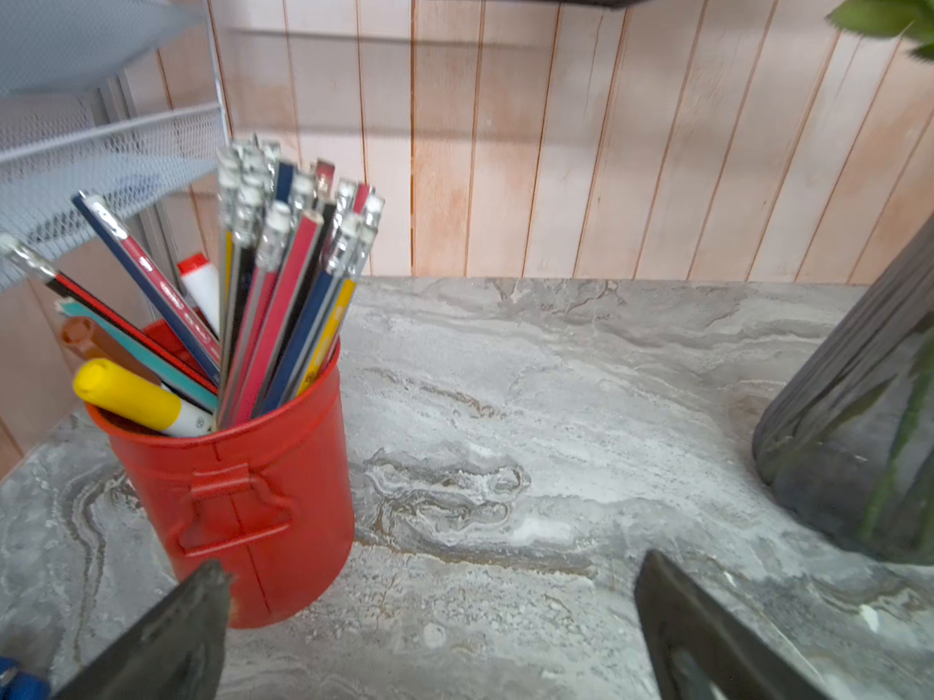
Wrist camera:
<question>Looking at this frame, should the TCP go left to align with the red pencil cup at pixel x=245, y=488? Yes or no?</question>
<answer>yes</answer>
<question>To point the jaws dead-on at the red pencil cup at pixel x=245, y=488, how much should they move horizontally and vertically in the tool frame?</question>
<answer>left by 6.5 cm, down by 2.5 cm</answer>
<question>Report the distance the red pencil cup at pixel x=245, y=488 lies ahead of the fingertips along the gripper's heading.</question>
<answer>4.7 cm</answer>
